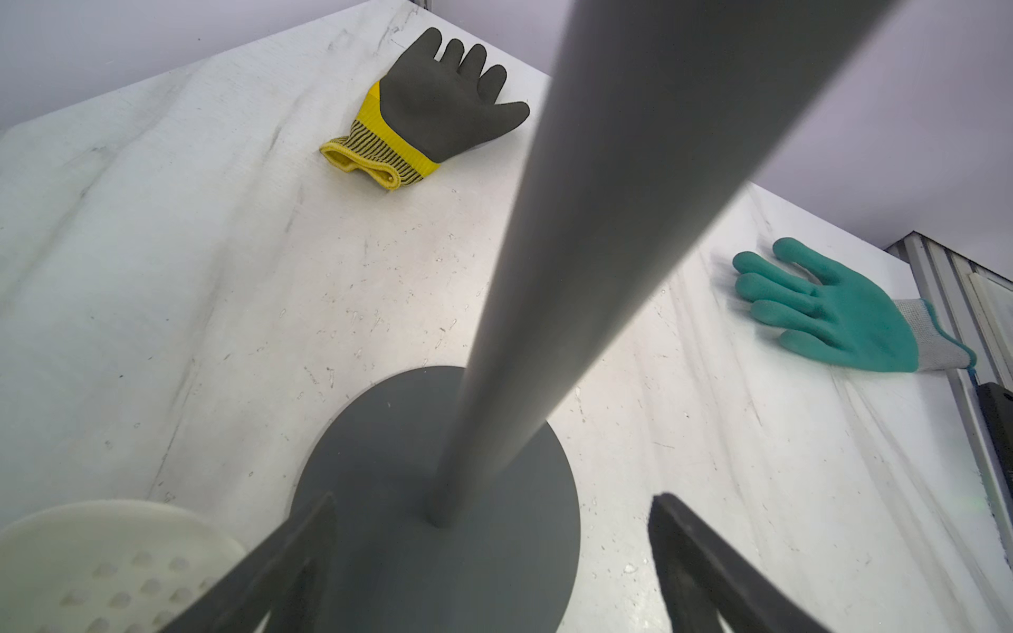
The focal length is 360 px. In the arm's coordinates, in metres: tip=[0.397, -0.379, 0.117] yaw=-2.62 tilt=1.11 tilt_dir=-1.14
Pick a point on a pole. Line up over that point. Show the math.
Pole: pixel (684, 84)
Going straight down, the gripper lands at: (462, 545)
Gap right in the image ~ -0.001 m
Gap up in the image ~ 0.019 m
Image right, in the arm's axes = (cos(yaw), sin(yaw)) = (cos(-2.62), sin(-2.62)) = (-0.867, -0.498)
Image up, in the arm's axes = (-sin(yaw), cos(yaw)) = (0.498, -0.867)
Move = gap right * image right + gap up * image up = -0.001 * (-0.867, -0.498) + 0.019 * (0.498, -0.867) = (0.010, -0.016) m
Target = tip + move = (0.397, -0.379) + (0.010, -0.016) = (0.407, -0.395) m
Length of the move = sqrt(0.010**2 + (-0.016)**2) = 0.019 m
Already lined up (within 0.02 m)? 0.019 < 0.02, so yes
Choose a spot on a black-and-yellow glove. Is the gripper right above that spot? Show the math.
Black-and-yellow glove: pixel (430, 111)
Going straight down, the gripper lands at: (462, 545)
Gap right in the image ~ -0.048 m
Gap up in the image ~ 0.298 m
Image right, in the arm's axes = (cos(yaw), sin(yaw)) = (cos(-2.62), sin(-2.62)) = (-0.867, -0.498)
Image up, in the arm's axes = (-sin(yaw), cos(yaw)) = (0.498, -0.867)
Move = gap right * image right + gap up * image up = -0.048 * (-0.867, -0.498) + 0.298 * (0.498, -0.867) = (0.190, -0.234) m
Target = tip + move = (0.397, -0.379) + (0.190, -0.234) = (0.587, -0.613) m
Length of the move = sqrt(0.190**2 + (-0.234)**2) = 0.301 m
Lined up (within 0.02 m)? 0.301 >= 0.02, so no
